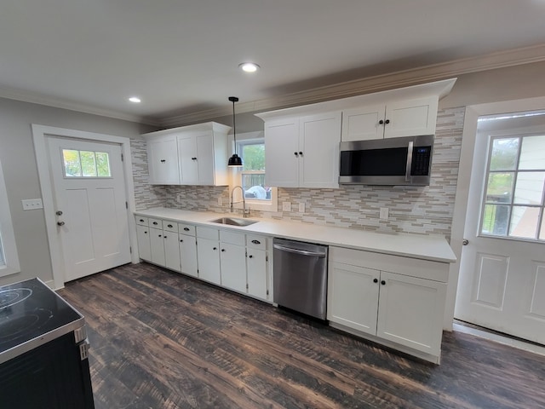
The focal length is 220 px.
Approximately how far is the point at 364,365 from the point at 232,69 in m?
2.78

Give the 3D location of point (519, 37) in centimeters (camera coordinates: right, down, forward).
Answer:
(175, -118, 159)

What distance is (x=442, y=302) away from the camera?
5.58 feet

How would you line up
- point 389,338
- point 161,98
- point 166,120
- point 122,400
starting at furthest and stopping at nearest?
1. point 166,120
2. point 161,98
3. point 389,338
4. point 122,400

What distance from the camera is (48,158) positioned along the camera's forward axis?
9.45 feet

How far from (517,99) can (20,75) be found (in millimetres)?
4401

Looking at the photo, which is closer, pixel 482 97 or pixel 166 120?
pixel 482 97

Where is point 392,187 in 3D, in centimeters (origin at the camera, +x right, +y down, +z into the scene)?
(122, -18, 229)

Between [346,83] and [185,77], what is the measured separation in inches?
65.0

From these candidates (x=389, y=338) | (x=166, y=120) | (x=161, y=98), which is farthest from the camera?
(x=166, y=120)

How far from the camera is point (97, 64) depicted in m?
1.96

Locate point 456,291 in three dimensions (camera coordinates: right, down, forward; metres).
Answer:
(1.81, 0.86, 2.21)

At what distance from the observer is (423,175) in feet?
6.18

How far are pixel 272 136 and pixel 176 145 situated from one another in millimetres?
1747

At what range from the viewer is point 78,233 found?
127 inches

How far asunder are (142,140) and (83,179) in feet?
3.62

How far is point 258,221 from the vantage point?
9.98 ft

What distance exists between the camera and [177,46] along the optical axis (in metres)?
1.71

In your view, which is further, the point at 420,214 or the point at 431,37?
the point at 420,214

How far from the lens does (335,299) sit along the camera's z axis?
7.01ft

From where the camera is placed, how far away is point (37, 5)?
127 centimetres

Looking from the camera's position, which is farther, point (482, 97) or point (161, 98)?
point (161, 98)

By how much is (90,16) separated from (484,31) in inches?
100
